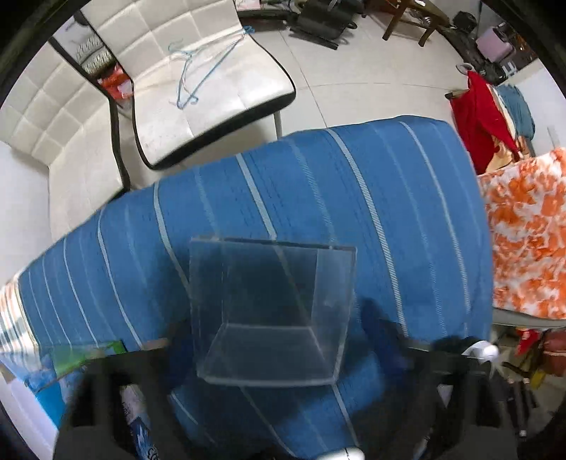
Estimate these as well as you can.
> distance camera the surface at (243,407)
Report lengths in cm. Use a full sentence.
Looking through the camera, the surface at (243,407) is about 13cm away.
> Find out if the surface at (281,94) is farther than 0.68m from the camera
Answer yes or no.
No
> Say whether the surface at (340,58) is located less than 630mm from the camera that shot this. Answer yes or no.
No
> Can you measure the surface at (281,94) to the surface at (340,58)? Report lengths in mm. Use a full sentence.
A straight line from the surface at (281,94) to the surface at (340,58) would be 867mm long.
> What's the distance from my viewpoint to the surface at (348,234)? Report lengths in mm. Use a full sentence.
Measured from the camera, the surface at (348,234) is 135mm away.
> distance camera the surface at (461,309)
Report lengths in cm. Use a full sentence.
The range from the camera to the surface at (461,309) is 14cm.
